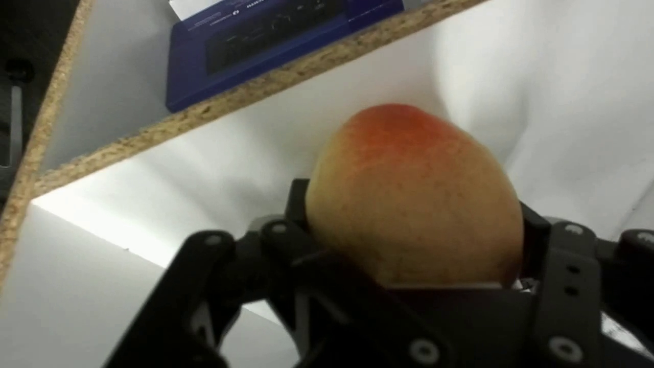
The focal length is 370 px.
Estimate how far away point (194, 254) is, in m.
0.103
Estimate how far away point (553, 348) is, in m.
0.068
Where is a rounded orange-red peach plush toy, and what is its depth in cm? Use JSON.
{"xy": [411, 174], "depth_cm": 11.7}
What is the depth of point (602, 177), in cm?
20.8
